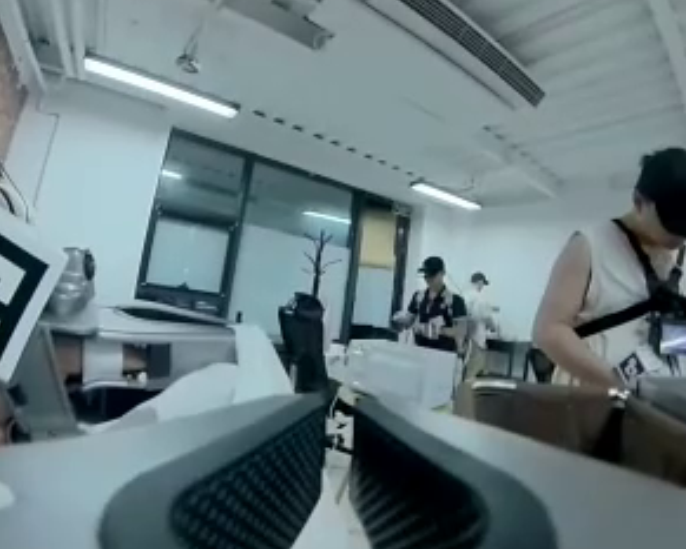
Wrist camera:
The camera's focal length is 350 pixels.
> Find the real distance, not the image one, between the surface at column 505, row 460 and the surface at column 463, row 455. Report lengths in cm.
1.0 centimeters
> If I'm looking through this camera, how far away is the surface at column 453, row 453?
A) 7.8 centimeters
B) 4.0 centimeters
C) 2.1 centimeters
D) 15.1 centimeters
A) 7.8 centimeters
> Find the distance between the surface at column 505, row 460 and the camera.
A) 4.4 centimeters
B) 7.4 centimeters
B) 7.4 centimeters
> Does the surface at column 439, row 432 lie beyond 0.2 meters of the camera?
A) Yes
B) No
B) No
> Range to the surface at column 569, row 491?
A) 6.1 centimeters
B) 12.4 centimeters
A) 6.1 centimeters
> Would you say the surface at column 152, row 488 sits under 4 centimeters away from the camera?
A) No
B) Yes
A) No
